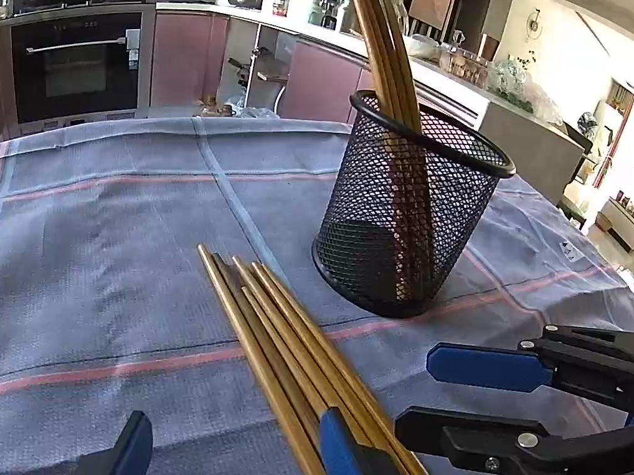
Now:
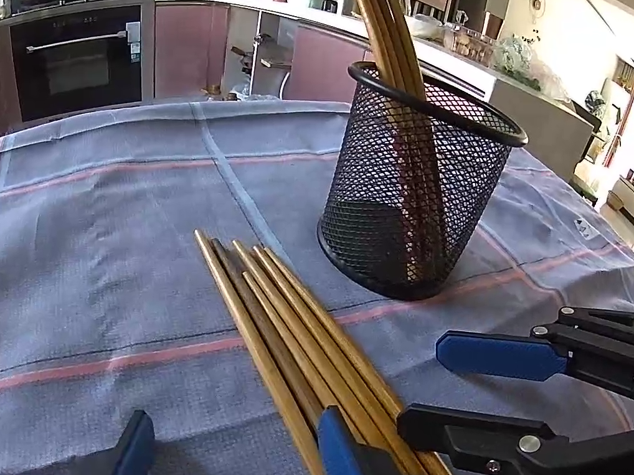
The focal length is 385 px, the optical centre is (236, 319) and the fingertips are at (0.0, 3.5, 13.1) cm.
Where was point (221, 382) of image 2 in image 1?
[222, 390]
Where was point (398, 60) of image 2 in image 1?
[397, 89]
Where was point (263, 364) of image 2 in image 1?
[262, 373]
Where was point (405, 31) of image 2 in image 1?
[404, 58]
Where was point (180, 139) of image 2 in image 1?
[180, 153]
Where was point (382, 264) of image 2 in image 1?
[373, 283]
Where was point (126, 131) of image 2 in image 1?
[128, 143]
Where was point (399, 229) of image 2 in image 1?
[390, 251]
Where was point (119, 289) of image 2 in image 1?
[123, 298]
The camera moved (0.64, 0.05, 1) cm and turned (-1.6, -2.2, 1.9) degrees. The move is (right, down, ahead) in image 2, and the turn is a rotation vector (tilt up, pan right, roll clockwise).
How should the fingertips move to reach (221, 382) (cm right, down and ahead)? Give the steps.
Same point in image 1: (222, 390)
Lens distortion: small
With the camera's turn undone = (222, 390) rotated by (1.6, 2.2, -1.9) degrees = (239, 379)
Disparity in x = 239 - 221 = 18 px
Pixels from centre = 239 - 236 = 3 px
Depth = (focal length * move right - pixels from centre * move ahead) / disparity = (385 * 0.64 - 3 * 1) / 18 = (246.4 - 3) / 18 = 243.4 / 18 = 13.5 cm
Right of the camera = (x - centre x) * depth / focal length = (221 - 236) * 13.5 / 385 = -0.5 cm
Down from the camera = (y - centre y) * depth / focal length = (382 - 319) * 13.5 / 385 = 2.2 cm
From the fingertips = (right, down, depth) - fingertips = (-0.5, 2.2, 13.5) - (0.0, 3.5, 13.1) = (-0.5, -1.3, 0.4) cm
Is that point where the fingertips would close? maybe
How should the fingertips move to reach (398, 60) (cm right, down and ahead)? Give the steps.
Same point in image 1: (397, 89)
Lens distortion: too large to triangulate
Depth: about 14.6 cm
Right of the camera: about 8.0 cm
Down from the camera: about -12.9 cm
From the fingertips = (right, down, depth) - fingertips = (8.0, -12.9, 14.6) - (0.0, 3.5, 13.1) = (8.0, -16.4, 1.5) cm
Is that point where the fingertips would close? no
